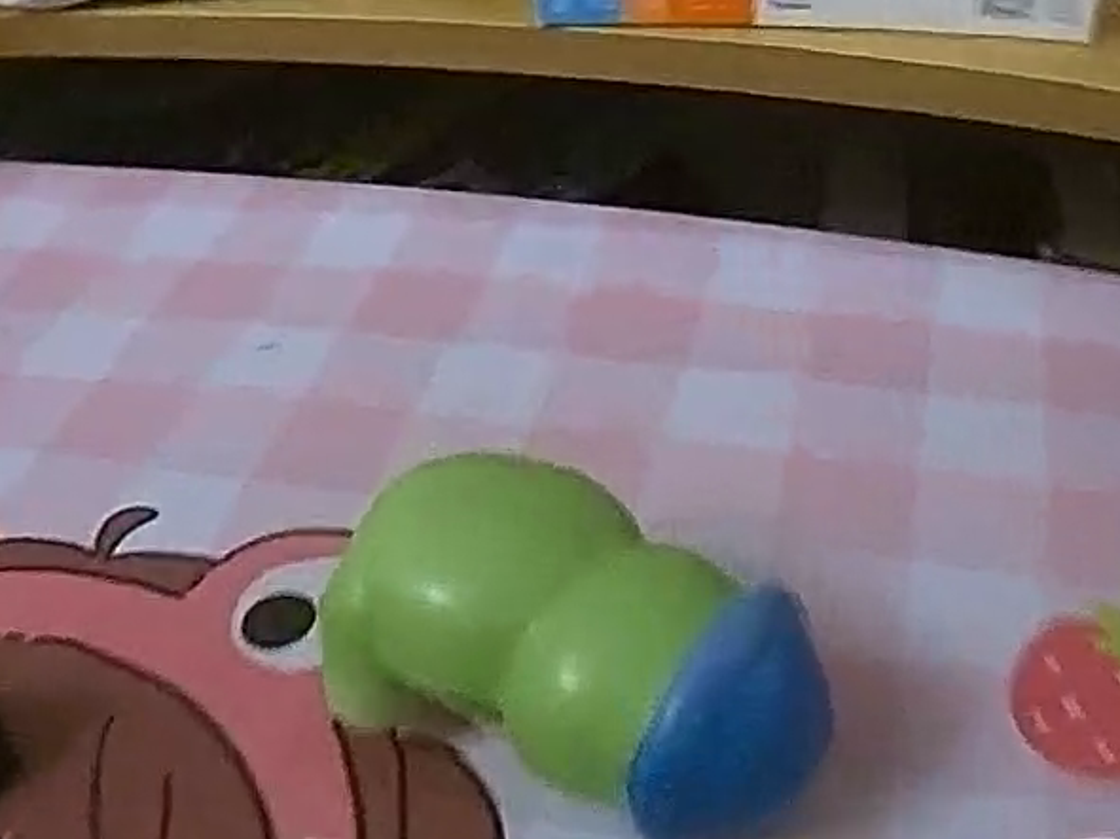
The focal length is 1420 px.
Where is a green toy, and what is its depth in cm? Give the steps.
Position in the image: (491, 589)
Opposite edges: (344, 551), (829, 742)
Apparent size = √((829 - 344)² + (742 - 551)²) = 521 px
True size ≈ 7.6 cm
Distance = focal length · true size / apparent size = 1420 · 7.6 / 521 = 20.7 cm
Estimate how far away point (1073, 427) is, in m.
0.287
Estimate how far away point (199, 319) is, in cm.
31.5
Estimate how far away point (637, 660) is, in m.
0.190
